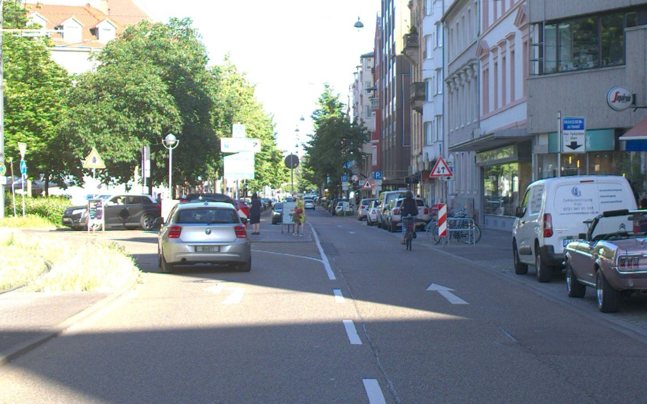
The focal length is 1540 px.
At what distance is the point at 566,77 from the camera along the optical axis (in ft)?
176

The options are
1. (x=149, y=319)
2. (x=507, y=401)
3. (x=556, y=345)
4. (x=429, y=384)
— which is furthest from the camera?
(x=149, y=319)

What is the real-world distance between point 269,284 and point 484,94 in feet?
178

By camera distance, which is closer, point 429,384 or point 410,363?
point 429,384

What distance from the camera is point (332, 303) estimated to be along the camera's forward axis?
2117 centimetres

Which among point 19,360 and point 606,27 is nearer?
point 19,360

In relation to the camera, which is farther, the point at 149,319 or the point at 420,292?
the point at 420,292

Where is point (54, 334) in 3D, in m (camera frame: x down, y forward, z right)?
(1.41, 16.40, -2.87)

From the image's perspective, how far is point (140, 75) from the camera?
72440mm

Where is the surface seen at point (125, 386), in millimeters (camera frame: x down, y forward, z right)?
(1451, 12129, -1566)

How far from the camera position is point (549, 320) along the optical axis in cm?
1905

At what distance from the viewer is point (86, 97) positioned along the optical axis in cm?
7459

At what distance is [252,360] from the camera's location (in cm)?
1402

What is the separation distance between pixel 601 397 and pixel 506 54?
188 feet

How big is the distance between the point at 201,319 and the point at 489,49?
54996mm

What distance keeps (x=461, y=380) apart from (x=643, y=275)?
7057 mm

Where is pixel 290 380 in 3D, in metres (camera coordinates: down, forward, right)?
(1.45, 12.57, -0.27)

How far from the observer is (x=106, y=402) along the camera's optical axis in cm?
1123

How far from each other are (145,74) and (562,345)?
5803 cm

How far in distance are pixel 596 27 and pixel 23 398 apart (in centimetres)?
4570

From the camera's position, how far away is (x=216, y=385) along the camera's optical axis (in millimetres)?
12179

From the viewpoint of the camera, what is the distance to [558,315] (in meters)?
19.8

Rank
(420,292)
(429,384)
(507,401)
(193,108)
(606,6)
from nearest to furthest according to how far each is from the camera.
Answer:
1. (507,401)
2. (429,384)
3. (420,292)
4. (606,6)
5. (193,108)
